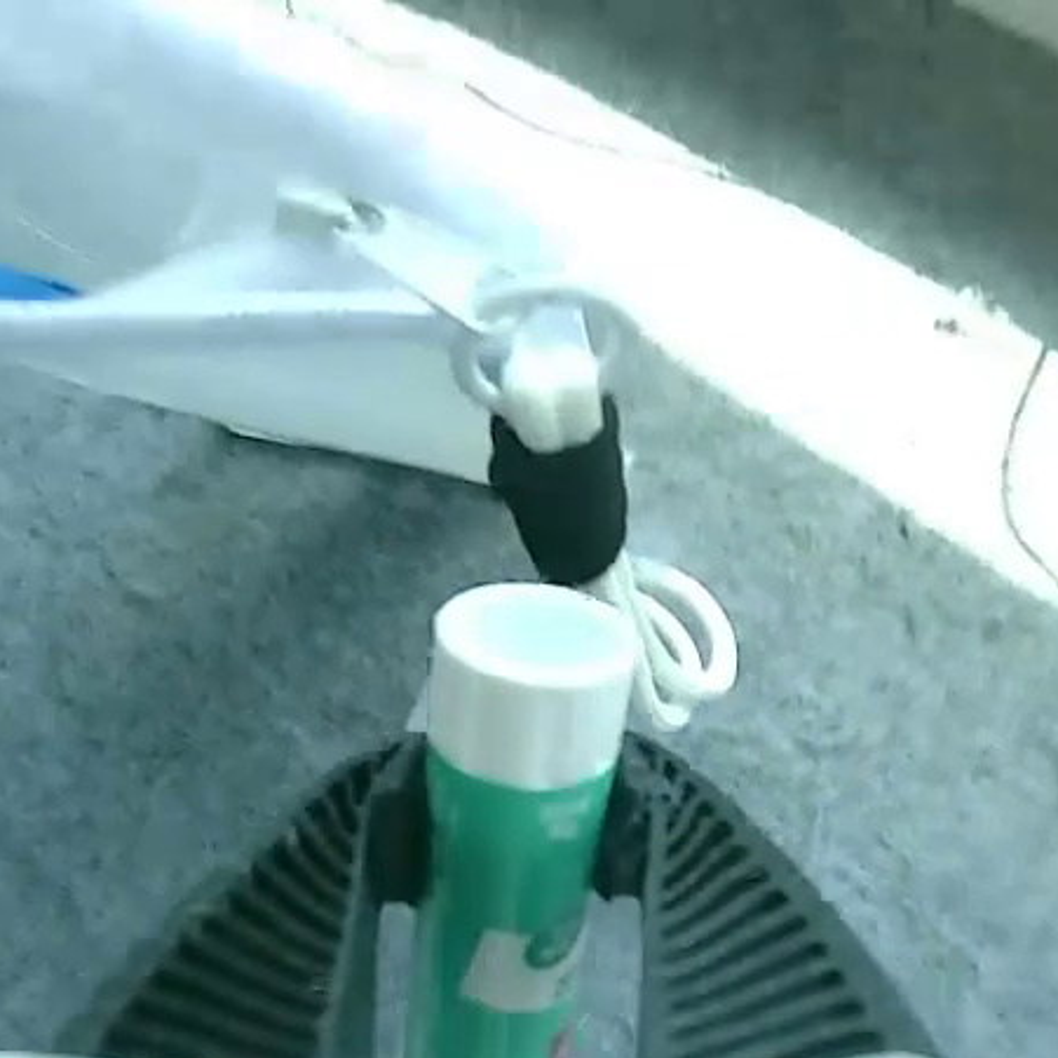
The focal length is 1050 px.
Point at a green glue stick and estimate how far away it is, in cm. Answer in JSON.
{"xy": [531, 667], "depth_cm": 10.6}
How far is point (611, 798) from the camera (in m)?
0.116
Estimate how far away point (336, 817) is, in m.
0.106
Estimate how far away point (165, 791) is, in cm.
28.7
